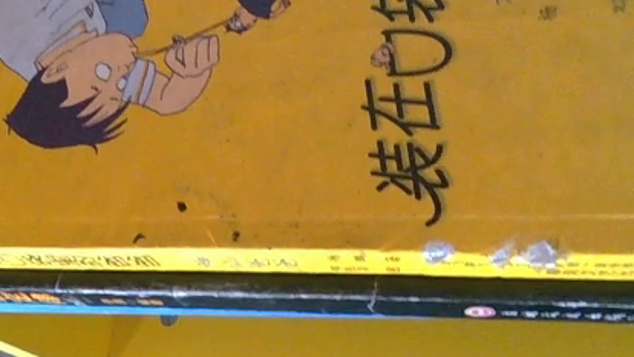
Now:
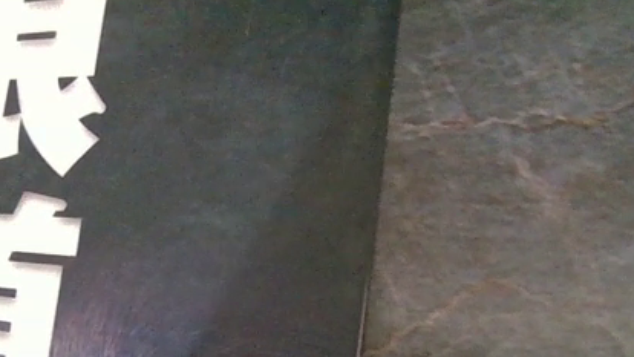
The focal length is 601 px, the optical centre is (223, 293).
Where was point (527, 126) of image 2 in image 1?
out of view
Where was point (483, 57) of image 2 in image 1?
out of view
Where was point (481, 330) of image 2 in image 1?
out of view
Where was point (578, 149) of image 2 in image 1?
out of view
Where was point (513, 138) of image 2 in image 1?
out of view
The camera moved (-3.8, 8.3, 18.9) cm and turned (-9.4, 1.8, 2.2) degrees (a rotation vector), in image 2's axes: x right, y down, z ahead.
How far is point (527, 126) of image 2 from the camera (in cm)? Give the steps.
In image 1: out of view, so can't triangulate
Depth by eye ≈ 9.6 cm
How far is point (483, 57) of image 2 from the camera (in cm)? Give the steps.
In image 1: out of view, so can't triangulate
Depth by eye ≈ 10.0 cm
